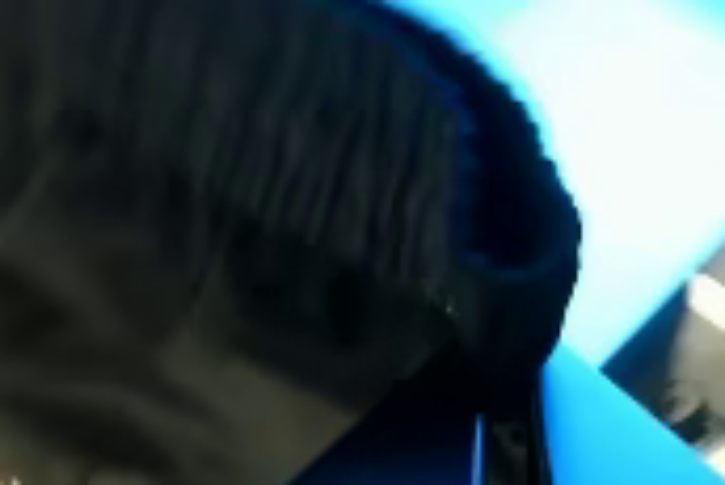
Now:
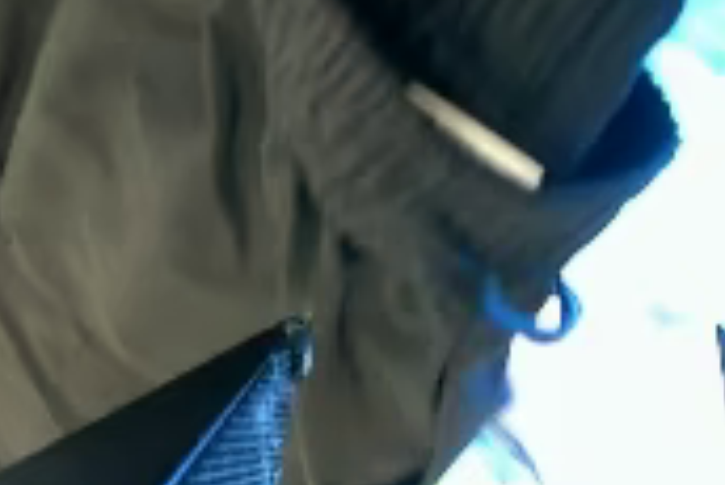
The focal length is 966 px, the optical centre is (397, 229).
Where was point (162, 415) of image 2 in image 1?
on the gripper
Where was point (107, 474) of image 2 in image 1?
on the gripper
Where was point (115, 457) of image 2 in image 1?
on the gripper
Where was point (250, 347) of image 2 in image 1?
on the gripper
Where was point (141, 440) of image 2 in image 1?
on the gripper
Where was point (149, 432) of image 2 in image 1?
on the gripper
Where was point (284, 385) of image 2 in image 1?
on the gripper
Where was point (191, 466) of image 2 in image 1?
on the gripper
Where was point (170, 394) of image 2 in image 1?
on the gripper
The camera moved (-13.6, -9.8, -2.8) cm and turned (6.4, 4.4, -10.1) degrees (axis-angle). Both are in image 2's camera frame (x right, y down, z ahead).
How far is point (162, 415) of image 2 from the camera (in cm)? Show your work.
Match in image 1: it moves with the camera, so can't triangulate
Depth ≈ 12.7 cm
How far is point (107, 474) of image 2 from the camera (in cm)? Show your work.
Match in image 1: it moves with the camera, so can't triangulate
Depth ≈ 11.1 cm
